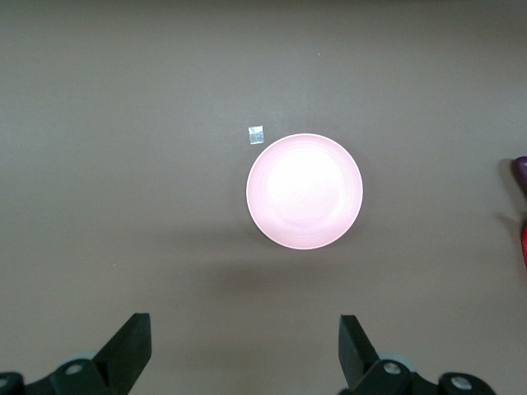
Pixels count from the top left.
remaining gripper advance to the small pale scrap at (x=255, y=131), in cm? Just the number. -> 41
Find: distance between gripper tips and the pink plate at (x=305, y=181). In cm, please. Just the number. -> 41
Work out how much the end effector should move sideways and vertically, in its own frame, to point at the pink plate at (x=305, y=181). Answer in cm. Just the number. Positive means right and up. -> [8, 6]
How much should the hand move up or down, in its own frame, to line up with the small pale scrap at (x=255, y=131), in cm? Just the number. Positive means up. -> 15
